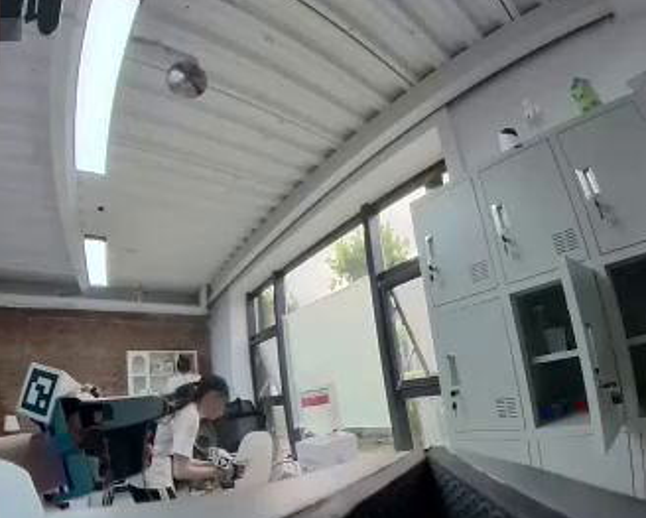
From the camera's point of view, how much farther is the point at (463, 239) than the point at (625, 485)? By about 0.590 metres.
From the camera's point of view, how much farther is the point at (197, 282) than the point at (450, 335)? By about 3.750 metres.
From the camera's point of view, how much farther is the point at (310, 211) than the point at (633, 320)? By about 2.146 metres.
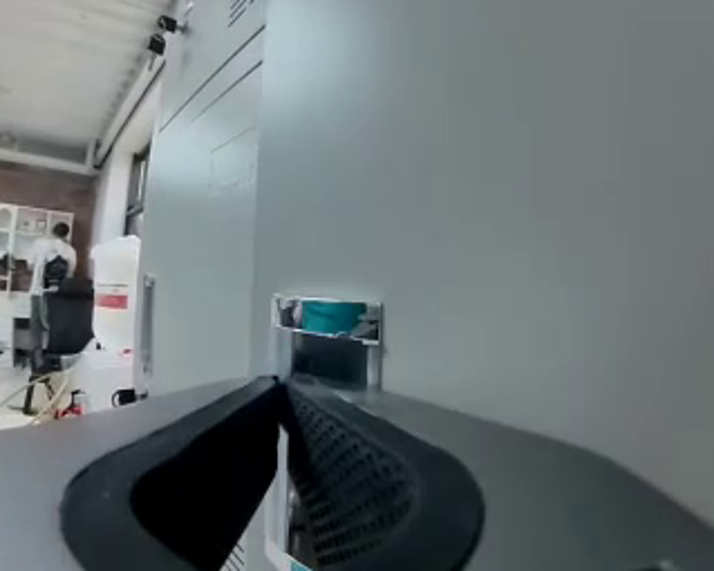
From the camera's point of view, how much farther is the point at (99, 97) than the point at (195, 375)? By about 2.054 metres.
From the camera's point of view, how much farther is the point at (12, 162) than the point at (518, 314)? By about 2.460 metres.
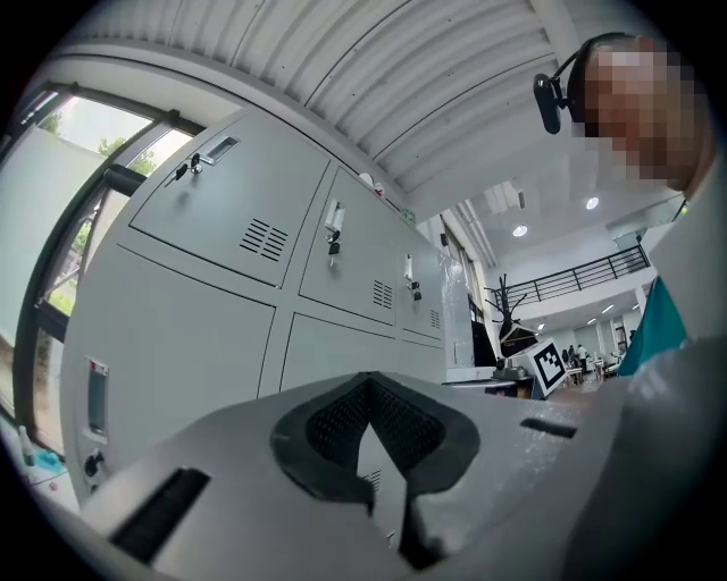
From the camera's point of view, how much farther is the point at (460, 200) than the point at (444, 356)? By about 0.721 metres.
